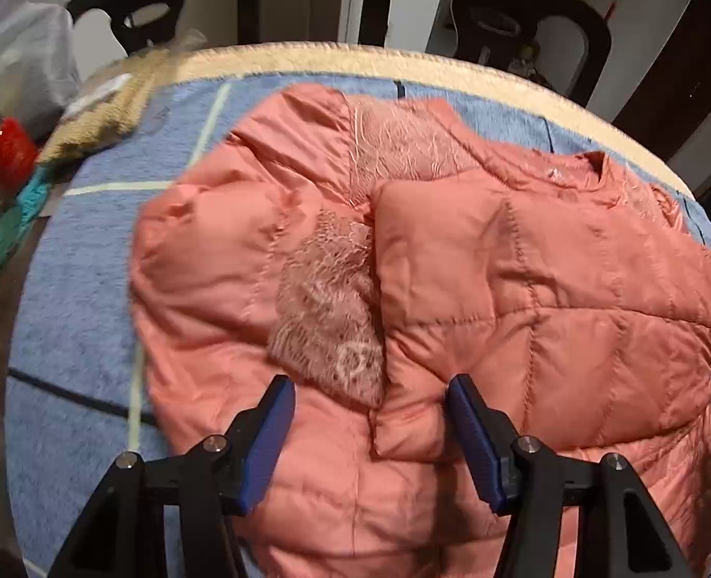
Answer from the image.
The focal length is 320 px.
Looking through the camera, the round table seen at [426, 58] is about 31 centimeters away.
The distance from the camera to the jacket seen at [478, 305] is 12 centimeters.
Measured from the camera, the closer of the spot at [126, 362] and the spot at [439, 40] is the spot at [126, 362].
The distance from the camera to the spot at [334, 117] is 17 centimeters.
The picture puts the spot at [582, 241] at a depth of 12 centimeters.
The spot at [433, 230] lies at roughly 12 centimeters from the camera.
Between the spot at [492, 35] and the spot at [245, 59], the nearer to the camera turns out to be the spot at [245, 59].
